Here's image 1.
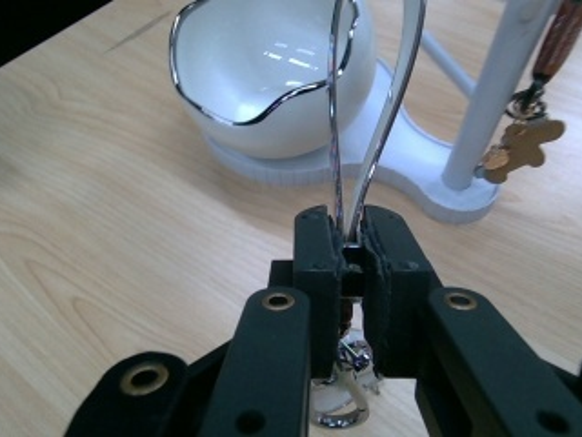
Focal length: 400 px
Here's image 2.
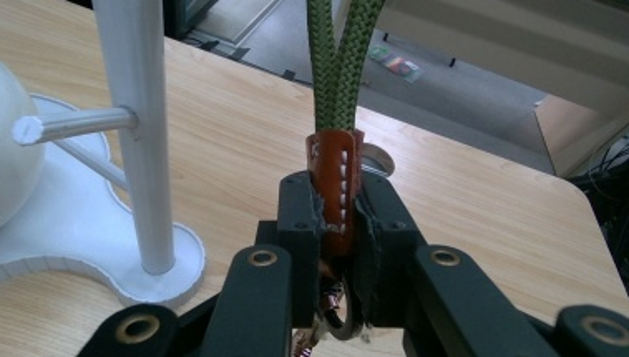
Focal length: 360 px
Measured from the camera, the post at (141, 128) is 13.7 cm away.
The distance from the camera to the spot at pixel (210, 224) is 26.7 cm.
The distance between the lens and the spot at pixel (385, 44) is 207.3 cm.
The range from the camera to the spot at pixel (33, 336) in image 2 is 19.2 cm.
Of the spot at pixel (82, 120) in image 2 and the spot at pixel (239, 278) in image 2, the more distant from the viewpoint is the spot at pixel (82, 120) in image 2.
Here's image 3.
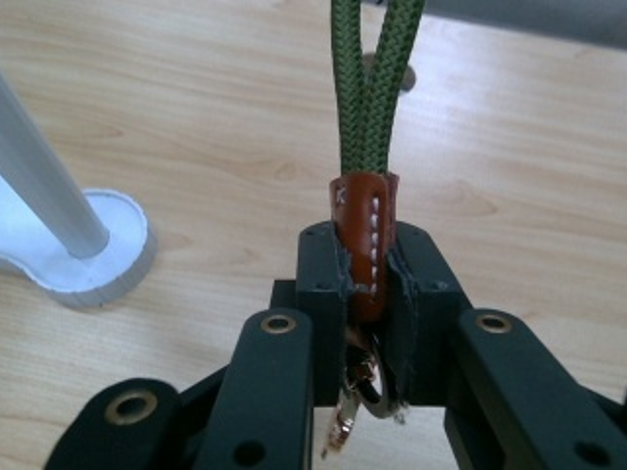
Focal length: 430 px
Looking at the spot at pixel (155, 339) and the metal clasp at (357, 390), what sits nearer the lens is the metal clasp at (357, 390).
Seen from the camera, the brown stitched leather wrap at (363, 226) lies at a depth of 8.9 cm.
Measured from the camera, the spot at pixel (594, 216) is 24.4 cm away.
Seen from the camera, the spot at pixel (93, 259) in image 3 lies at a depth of 20.5 cm.
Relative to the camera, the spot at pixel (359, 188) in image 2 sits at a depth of 9.5 cm.
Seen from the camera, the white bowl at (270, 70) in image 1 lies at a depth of 30.3 cm.
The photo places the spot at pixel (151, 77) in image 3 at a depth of 29.2 cm.
